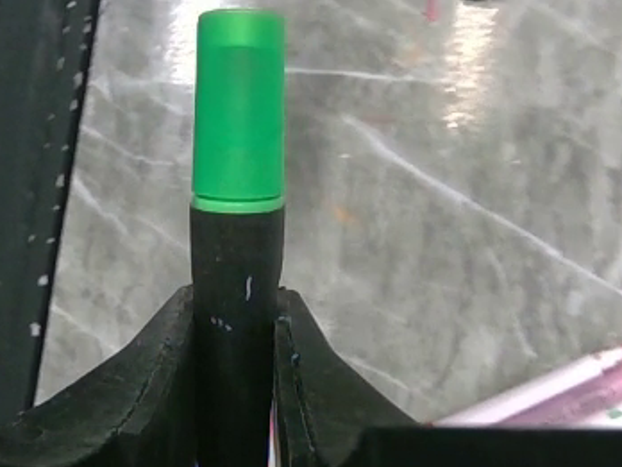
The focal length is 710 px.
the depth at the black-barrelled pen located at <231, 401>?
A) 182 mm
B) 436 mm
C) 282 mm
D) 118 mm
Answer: D
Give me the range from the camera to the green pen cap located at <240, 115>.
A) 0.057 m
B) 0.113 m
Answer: B
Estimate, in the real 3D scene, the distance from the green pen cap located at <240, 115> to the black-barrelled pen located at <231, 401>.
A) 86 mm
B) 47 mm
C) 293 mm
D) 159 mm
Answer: B
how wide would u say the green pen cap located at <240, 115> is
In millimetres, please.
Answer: 15 mm
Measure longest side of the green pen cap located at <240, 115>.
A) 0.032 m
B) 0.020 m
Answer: A
